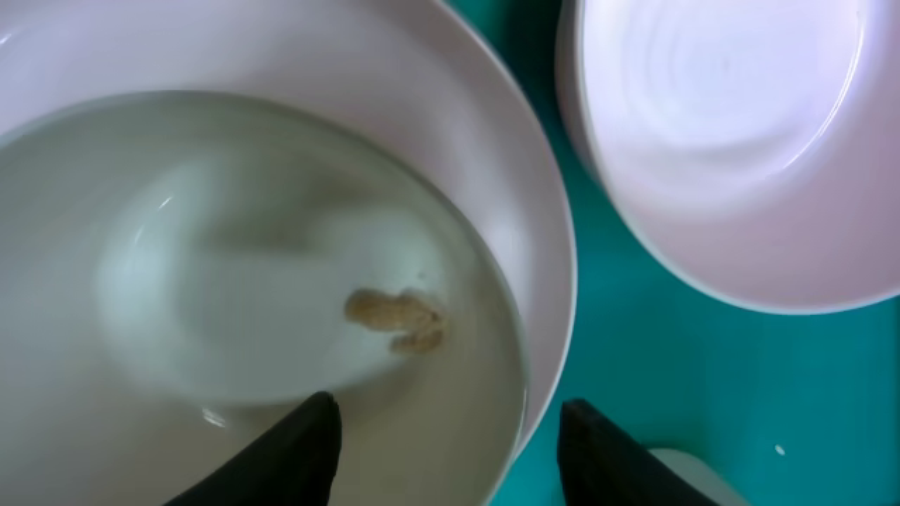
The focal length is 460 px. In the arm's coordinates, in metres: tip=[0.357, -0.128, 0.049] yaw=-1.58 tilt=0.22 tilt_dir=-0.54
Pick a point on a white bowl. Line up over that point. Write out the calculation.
White bowl: pixel (729, 97)
Where the gripper would land: (431, 326)
Error right in the picture: about 0.087 m
Error up in the picture: about 0.067 m
Picture right, in the arm's axes = (cos(yaw), sin(yaw)) = (cos(-1.58), sin(-1.58)) = (-0.009, -1.000)
Picture up, in the arm's axes = (-sin(yaw), cos(yaw)) = (1.000, -0.009)
Move = error right * picture right + error up * picture up = 0.087 * (-0.009, -1.000) + 0.067 * (1.000, -0.009) = (0.066, -0.088) m
Target = tip + move = (0.357, -0.128) + (0.066, -0.088) = (0.423, -0.216) m
Distance to move = sqrt(0.066^2 + (-0.088)^2) = 0.110 m
Lined up before moving (within 0.02 m)? 0.110 >= 0.02, so no
